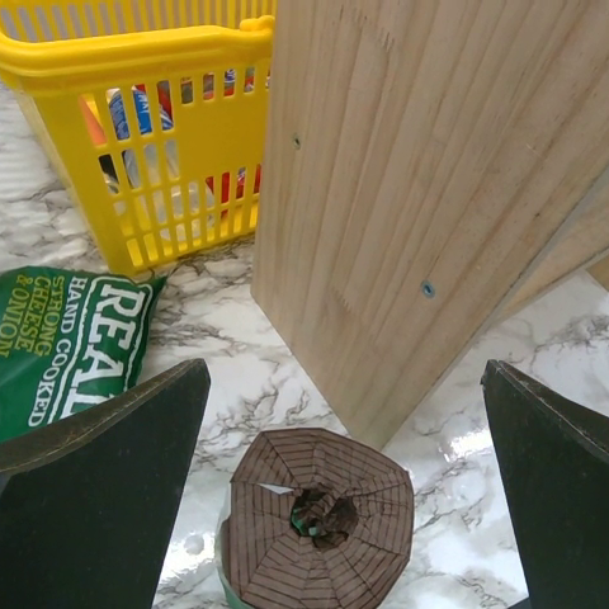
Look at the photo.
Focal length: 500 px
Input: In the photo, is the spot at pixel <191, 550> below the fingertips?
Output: Yes.
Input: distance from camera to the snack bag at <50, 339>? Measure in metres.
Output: The snack bag at <50, 339> has a depth from the camera of 0.381 m.
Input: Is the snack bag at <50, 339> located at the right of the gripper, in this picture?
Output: No
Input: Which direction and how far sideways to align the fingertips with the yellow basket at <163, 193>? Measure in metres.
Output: The side-to-side move that centers the gripper on the yellow basket at <163, 193> is 0.154 m to the left.
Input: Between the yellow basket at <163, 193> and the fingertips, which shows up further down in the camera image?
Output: The fingertips are further down in the camera image.
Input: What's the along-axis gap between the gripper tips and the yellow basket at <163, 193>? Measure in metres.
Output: The approach-axis offset between the TCP and the yellow basket at <163, 193> is 0.242 m.
